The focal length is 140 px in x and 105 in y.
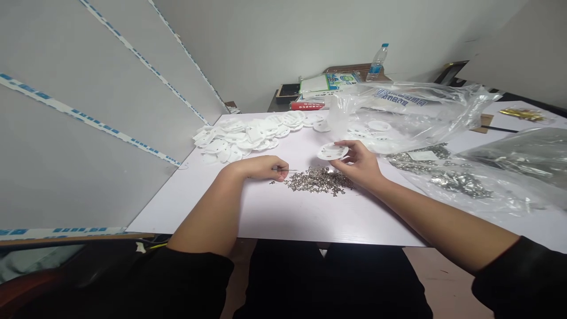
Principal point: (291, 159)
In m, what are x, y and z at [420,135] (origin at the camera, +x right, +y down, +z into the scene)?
(0.370, -0.090, 0.399)

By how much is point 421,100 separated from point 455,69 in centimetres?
99.9

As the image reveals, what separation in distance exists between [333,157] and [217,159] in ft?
1.11

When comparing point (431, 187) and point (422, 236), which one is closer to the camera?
point (422, 236)

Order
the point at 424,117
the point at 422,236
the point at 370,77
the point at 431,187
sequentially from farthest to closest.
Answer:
the point at 370,77 → the point at 424,117 → the point at 431,187 → the point at 422,236

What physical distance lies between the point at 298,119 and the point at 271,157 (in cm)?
25.0

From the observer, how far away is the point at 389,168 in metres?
0.36

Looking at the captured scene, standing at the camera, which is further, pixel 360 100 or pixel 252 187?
pixel 360 100

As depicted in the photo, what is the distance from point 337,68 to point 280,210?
130.7cm

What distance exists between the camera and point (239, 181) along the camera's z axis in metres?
0.26

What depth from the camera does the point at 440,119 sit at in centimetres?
37.3

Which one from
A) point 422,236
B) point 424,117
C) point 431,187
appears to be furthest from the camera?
point 424,117

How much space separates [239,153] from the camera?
0.41 metres

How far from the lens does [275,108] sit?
0.91m

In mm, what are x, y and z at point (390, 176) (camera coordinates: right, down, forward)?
(244, 58, 342)

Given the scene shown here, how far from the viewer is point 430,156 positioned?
0.37 m

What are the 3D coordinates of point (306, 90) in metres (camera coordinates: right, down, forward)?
(0.094, -0.587, 0.897)

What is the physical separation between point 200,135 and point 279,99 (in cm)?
67.0

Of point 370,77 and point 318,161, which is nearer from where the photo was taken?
point 318,161

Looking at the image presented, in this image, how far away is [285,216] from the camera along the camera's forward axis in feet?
0.94

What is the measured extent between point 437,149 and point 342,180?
0.997ft

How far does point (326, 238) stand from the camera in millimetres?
255

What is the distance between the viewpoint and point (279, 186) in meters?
0.34
